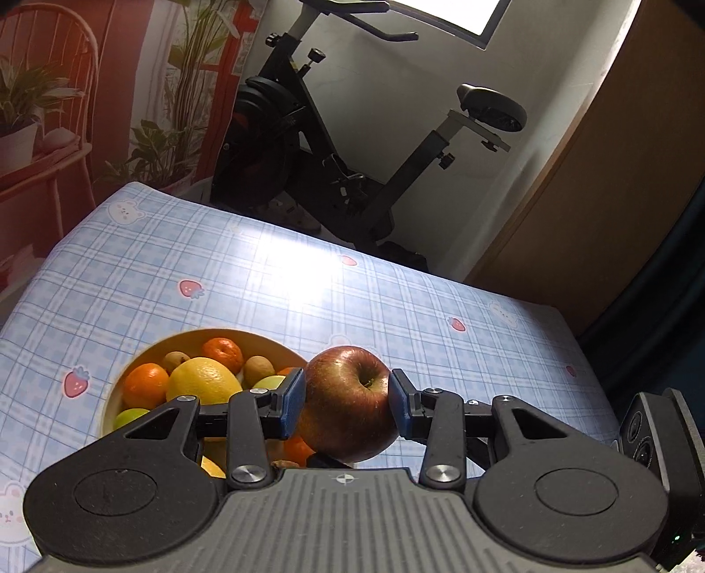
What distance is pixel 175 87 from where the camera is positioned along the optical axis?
0.625m

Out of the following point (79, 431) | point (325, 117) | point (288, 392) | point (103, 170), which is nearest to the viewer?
point (288, 392)

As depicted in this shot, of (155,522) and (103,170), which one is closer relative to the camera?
(155,522)

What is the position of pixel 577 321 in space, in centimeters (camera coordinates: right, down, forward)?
(54.9, 5.3, 64.4)

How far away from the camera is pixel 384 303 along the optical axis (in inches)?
16.54

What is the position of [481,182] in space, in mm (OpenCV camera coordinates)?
(509, -443, 1119)

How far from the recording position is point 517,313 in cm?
54.3

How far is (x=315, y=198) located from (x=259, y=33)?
741mm

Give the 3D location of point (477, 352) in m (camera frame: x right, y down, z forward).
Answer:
(0.177, 0.072, 0.418)

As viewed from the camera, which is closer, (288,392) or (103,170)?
(288,392)

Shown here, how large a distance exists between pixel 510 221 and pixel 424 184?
25.77 inches

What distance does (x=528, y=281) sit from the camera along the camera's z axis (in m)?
0.644

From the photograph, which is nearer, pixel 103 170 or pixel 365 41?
pixel 103 170

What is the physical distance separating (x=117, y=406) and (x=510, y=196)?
90.5 cm

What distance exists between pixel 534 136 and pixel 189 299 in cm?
98.1

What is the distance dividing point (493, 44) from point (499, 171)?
1.605ft

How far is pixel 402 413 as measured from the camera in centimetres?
11.4

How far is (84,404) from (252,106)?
103.2 centimetres

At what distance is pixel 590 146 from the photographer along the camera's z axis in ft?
1.460

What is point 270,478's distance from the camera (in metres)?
0.060

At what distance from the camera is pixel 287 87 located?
2.913 ft

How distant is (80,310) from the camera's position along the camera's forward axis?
0.242 metres

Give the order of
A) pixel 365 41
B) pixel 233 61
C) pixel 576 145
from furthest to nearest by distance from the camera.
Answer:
1. pixel 365 41
2. pixel 233 61
3. pixel 576 145
